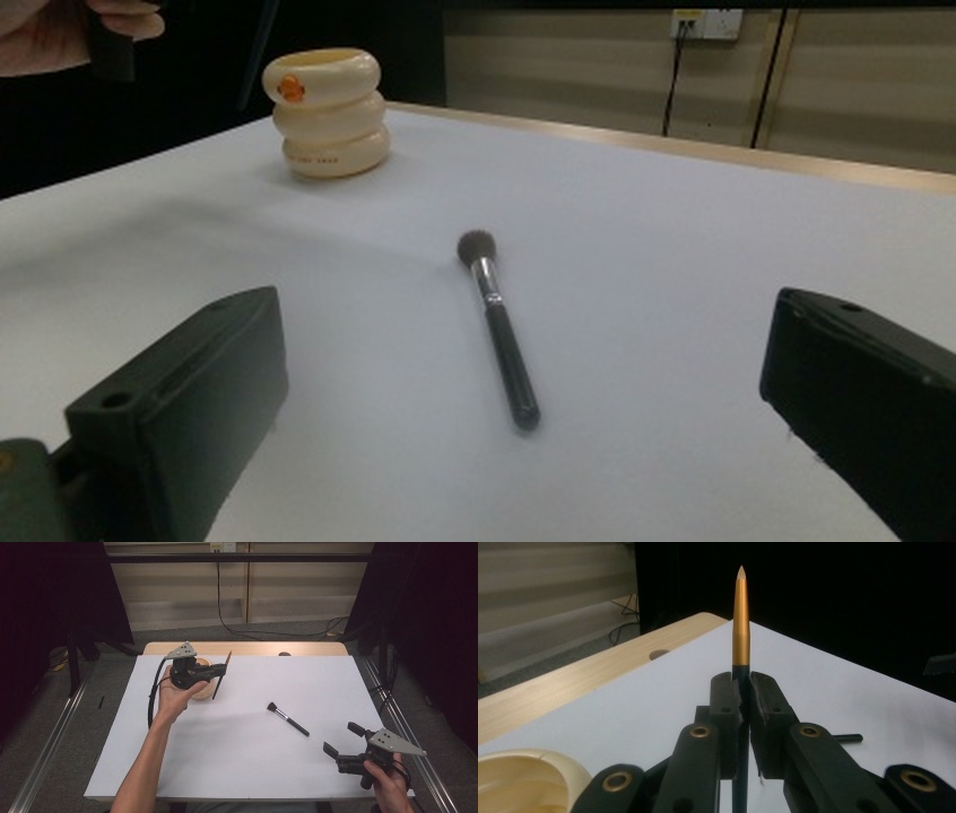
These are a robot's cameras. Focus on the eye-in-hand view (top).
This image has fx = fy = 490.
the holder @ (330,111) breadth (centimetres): 9.7
